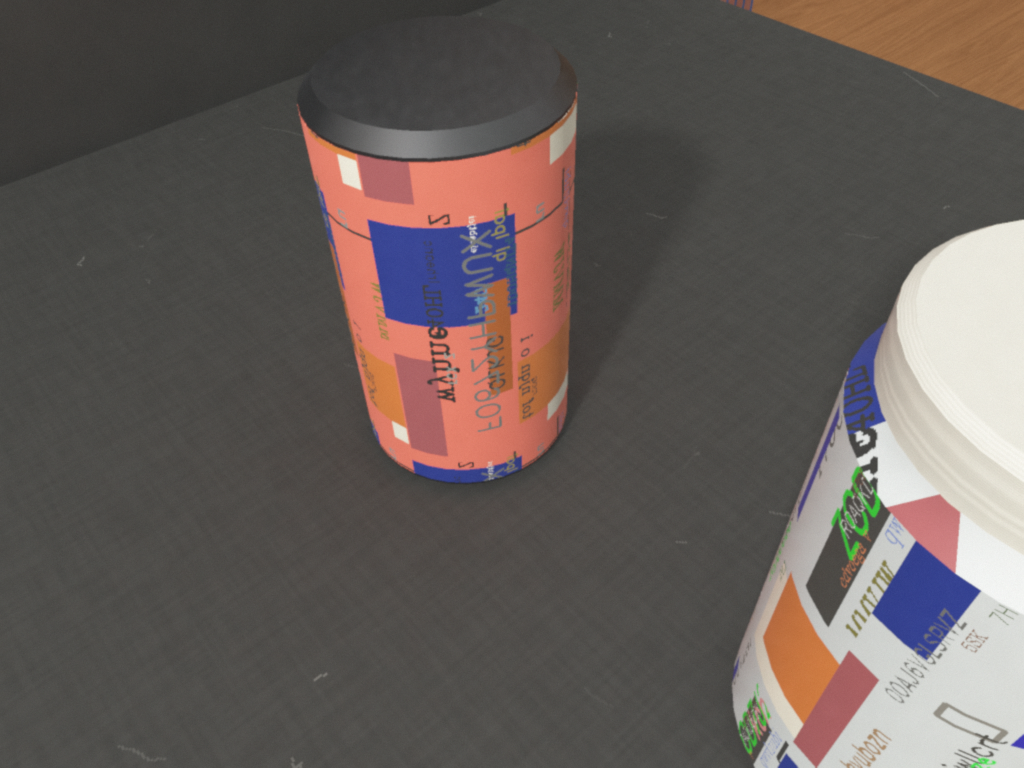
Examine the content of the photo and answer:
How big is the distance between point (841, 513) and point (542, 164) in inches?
3.90

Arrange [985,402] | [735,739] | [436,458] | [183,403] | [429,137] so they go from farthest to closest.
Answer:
1. [183,403]
2. [436,458]
3. [735,739]
4. [429,137]
5. [985,402]

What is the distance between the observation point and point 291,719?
0.682 ft

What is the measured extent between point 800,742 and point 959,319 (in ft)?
0.318

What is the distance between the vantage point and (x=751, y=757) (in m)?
0.192

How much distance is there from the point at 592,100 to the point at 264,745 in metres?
0.343

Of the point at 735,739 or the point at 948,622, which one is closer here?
the point at 948,622

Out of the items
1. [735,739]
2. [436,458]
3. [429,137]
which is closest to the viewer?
[429,137]

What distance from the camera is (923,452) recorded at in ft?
0.363

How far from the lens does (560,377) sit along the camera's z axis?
9.66 inches

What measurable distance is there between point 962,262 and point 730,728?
0.133 m

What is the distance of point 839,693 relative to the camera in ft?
0.479

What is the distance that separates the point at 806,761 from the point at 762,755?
2.0cm

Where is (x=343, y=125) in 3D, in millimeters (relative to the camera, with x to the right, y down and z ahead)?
(-36, -55, 174)

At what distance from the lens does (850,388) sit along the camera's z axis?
13.2 cm

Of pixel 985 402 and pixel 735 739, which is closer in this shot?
pixel 985 402

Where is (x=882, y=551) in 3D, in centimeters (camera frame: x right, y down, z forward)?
(5.5, 2.5, 12.1)

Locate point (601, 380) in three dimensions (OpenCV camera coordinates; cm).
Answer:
(3.2, -0.1, 28.7)

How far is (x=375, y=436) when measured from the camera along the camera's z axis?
272 millimetres

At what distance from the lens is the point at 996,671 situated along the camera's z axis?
0.115 m

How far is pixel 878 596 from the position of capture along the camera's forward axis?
125 millimetres

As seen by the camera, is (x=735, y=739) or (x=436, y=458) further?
(x=436, y=458)

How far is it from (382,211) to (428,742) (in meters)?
0.130
